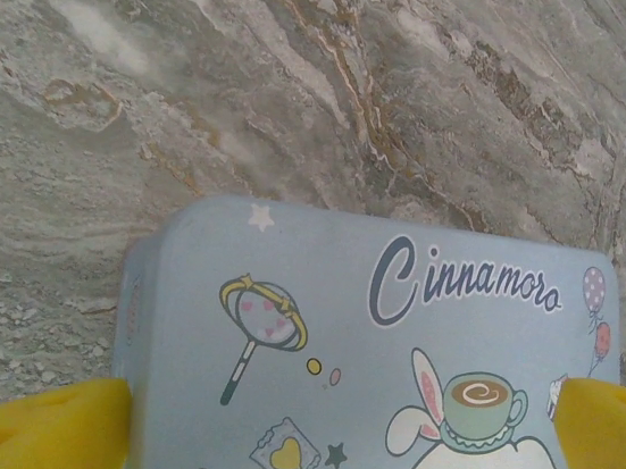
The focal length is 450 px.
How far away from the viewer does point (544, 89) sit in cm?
29.0

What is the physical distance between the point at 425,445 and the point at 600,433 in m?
0.048

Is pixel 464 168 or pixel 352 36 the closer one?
pixel 352 36

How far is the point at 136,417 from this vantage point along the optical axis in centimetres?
8.9

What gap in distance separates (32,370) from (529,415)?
15.4cm

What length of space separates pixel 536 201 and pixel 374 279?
0.211 m

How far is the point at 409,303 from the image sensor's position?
0.114m

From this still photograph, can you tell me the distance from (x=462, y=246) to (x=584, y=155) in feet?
0.809

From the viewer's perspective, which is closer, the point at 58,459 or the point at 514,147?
the point at 58,459

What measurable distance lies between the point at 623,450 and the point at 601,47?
36.9 centimetres

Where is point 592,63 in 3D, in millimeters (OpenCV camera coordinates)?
(213, -131, 327)

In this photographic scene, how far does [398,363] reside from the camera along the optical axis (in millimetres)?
111

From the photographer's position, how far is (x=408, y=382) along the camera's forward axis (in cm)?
11.3

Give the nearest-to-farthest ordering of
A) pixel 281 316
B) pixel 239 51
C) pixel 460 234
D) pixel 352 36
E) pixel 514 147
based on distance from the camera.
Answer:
1. pixel 281 316
2. pixel 460 234
3. pixel 239 51
4. pixel 352 36
5. pixel 514 147

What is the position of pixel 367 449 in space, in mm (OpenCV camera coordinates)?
(13, 51, 105)

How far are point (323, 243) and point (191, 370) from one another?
3.9 centimetres

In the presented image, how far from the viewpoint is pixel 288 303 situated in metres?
0.097

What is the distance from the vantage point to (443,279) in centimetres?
12.1

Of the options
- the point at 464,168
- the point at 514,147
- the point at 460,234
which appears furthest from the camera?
the point at 514,147

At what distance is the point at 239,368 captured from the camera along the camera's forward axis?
0.091m

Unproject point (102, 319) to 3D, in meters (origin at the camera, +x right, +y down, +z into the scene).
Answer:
(-0.068, 0.028, 0.148)

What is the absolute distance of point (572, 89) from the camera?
30.8 centimetres

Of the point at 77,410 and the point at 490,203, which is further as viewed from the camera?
the point at 490,203
